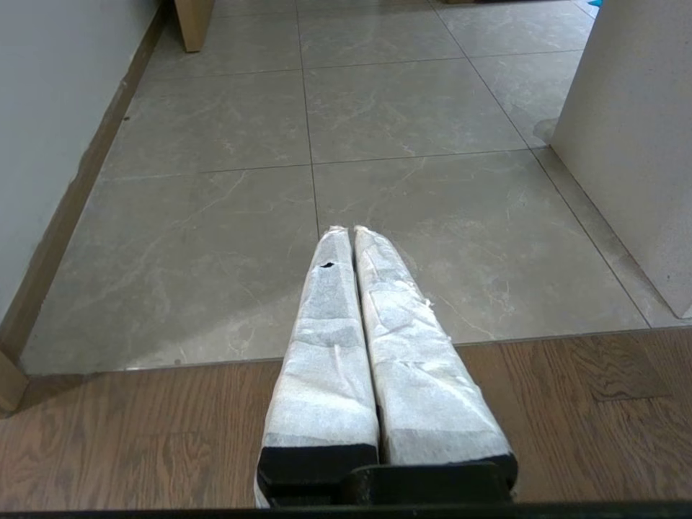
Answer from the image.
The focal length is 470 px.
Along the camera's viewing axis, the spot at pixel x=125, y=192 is 1.207 m out.
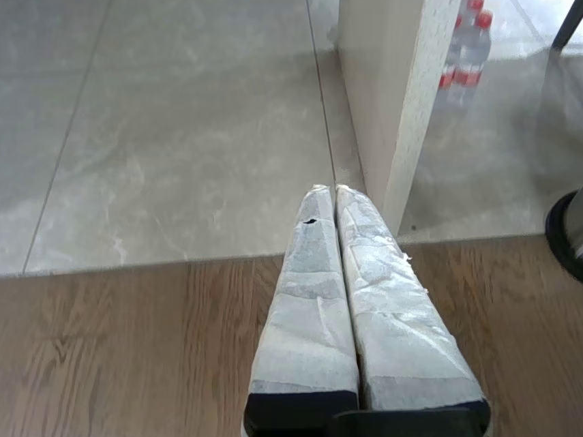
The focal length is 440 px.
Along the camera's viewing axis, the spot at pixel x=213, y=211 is 0.897 m out.
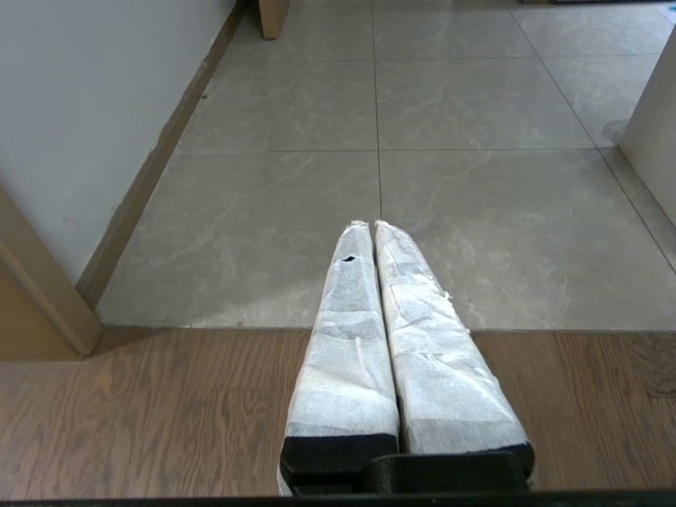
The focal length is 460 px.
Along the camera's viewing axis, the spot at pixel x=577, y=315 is 0.890 m out.
